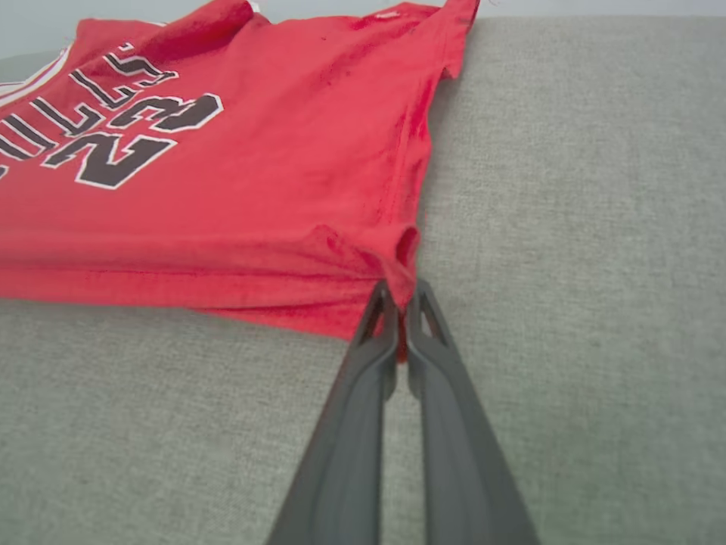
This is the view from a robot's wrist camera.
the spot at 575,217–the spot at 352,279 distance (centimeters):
10
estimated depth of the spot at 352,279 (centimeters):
15
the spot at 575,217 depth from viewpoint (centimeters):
15
